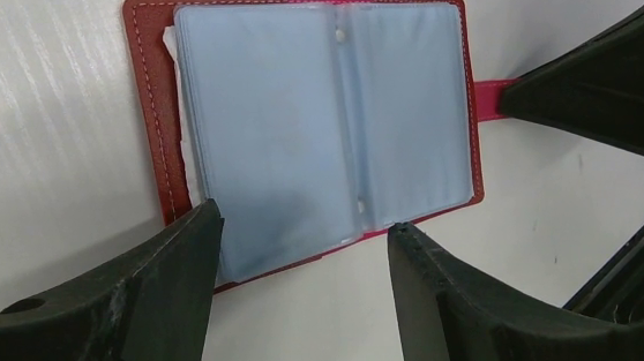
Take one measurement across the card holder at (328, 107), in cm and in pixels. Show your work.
Real span ≈ 9.7 cm
Edge pixels: (317, 2), (338, 245)
Span in the image = √((338 - 317)² + (245 - 2)²) = 244 px
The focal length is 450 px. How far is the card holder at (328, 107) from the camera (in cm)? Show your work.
Distance = focal length · real span / span in the image = 450 · 9.7 / 244 = 17.9 cm
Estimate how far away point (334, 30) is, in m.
0.178
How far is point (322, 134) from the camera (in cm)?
17.7
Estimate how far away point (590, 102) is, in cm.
21.5
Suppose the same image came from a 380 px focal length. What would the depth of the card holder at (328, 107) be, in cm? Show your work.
Distance = focal length · real span / span in the image = 380 · 9.7 / 244 = 15.1 cm
